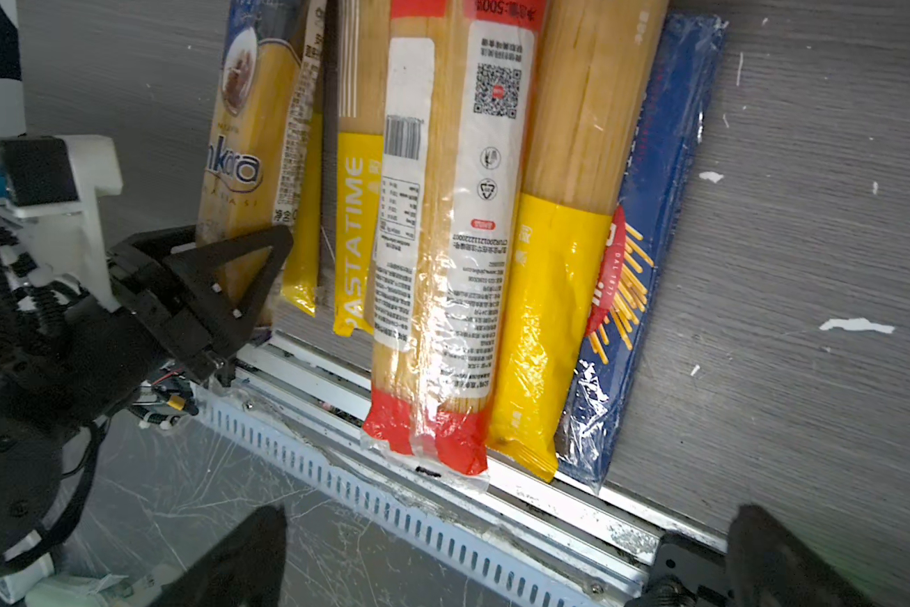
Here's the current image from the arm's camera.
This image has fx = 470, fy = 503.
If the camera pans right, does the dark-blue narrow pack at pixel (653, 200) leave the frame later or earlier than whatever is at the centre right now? later
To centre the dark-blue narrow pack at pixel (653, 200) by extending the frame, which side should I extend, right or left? right
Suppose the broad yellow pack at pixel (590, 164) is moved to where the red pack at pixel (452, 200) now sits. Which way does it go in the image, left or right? left
